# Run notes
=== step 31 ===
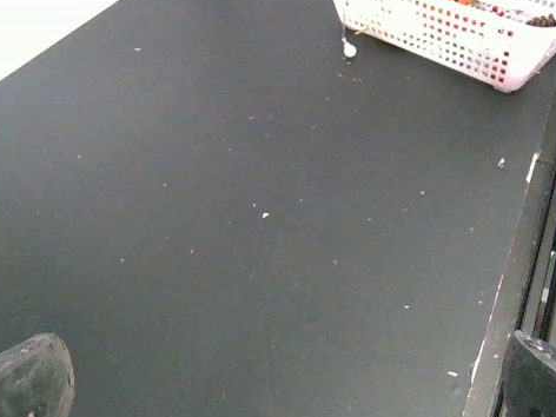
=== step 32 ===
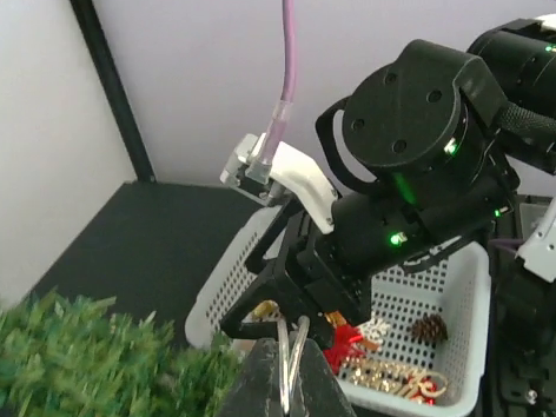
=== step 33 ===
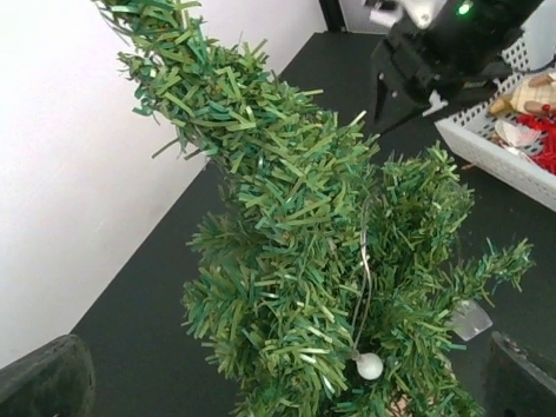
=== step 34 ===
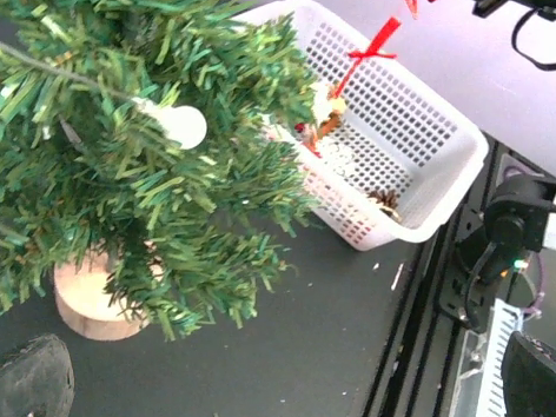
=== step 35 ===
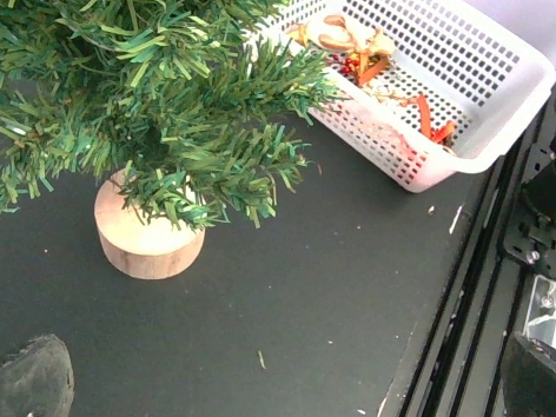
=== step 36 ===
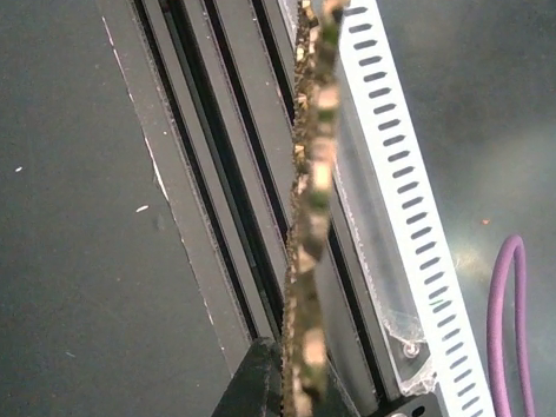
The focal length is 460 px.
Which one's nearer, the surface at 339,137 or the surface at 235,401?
the surface at 235,401
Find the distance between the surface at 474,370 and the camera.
roughly 33.1 centimetres
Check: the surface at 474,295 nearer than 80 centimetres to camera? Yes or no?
yes
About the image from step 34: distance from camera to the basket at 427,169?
roughly 66.3 centimetres
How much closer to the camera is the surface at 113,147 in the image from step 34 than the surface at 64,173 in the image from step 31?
35.1 centimetres
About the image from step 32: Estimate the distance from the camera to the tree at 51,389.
roughly 20.0 centimetres
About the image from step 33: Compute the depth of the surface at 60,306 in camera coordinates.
roughly 68.8 centimetres
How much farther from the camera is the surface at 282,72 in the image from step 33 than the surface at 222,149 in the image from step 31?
38.5 centimetres
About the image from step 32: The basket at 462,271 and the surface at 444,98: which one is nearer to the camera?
the surface at 444,98
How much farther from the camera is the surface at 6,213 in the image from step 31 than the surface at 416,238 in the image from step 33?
24.4 centimetres
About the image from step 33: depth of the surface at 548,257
roughly 51.3 centimetres
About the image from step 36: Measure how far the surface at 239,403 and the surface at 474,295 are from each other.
roughly 30.3 centimetres
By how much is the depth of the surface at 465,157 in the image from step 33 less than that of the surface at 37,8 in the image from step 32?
15.4 centimetres
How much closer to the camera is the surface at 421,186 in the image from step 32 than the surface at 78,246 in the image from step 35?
19.6 centimetres
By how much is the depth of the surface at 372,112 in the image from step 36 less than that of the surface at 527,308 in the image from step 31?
7.9 centimetres
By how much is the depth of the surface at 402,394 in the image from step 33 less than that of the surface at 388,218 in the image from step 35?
24.5 centimetres
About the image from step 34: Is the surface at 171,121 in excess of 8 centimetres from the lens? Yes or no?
yes
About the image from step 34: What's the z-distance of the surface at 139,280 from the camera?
roughly 23.3 centimetres
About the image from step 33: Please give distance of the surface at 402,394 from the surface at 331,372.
roughly 7.7 centimetres
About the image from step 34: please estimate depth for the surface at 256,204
roughly 25.2 centimetres
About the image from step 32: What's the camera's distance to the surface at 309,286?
roughly 28.0 centimetres
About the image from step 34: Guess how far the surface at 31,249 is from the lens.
roughly 20.3 centimetres
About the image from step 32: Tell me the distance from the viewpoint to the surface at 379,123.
roughly 21.6 centimetres
